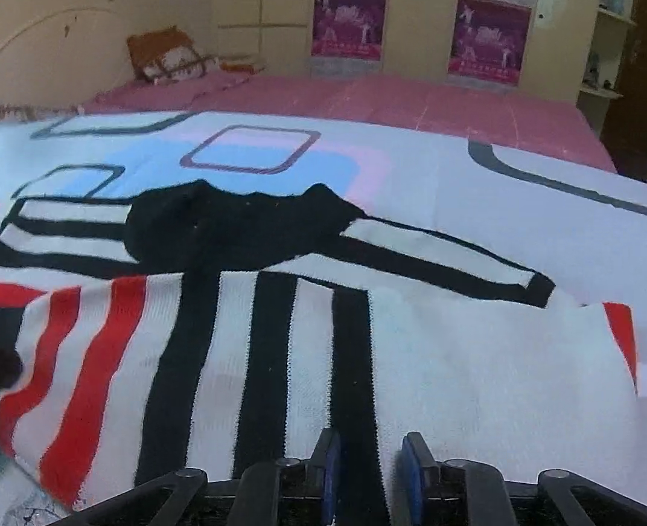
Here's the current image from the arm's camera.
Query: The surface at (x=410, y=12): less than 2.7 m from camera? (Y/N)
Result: Y
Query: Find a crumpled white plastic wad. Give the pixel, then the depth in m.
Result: There isn't a crumpled white plastic wad in this view.
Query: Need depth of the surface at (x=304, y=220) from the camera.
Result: 0.27 m
